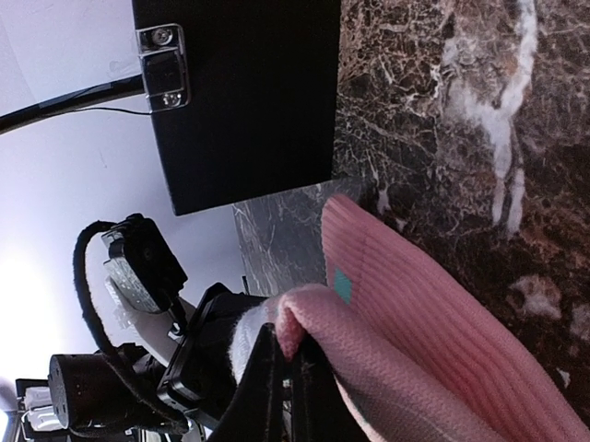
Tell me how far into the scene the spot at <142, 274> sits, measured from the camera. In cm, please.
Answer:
15.6
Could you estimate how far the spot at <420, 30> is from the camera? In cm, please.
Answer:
7.2
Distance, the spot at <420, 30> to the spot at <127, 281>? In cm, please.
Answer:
17.3
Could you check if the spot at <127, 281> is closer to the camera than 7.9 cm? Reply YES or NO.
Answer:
NO
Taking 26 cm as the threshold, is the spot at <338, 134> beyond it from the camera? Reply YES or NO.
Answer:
NO
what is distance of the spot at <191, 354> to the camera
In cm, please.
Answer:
16.3
